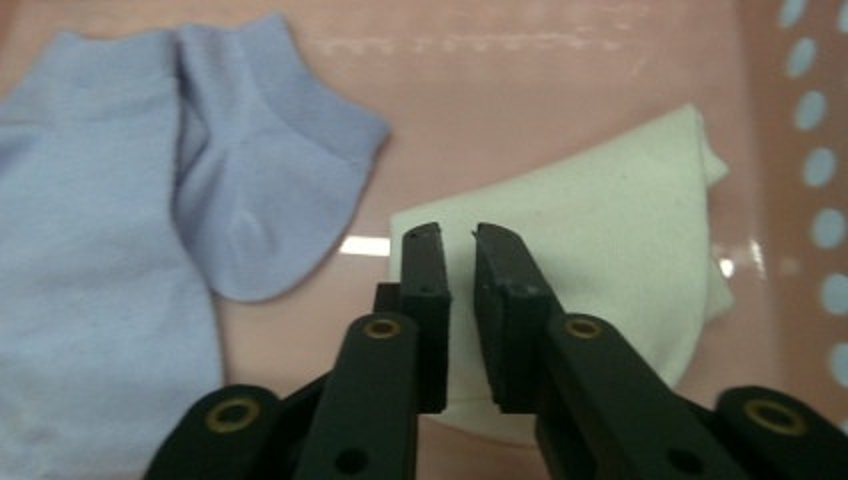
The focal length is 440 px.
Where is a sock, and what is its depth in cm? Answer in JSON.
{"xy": [275, 177], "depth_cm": 13.6}
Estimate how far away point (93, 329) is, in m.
0.126
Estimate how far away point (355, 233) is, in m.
0.133
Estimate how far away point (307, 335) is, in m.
0.127
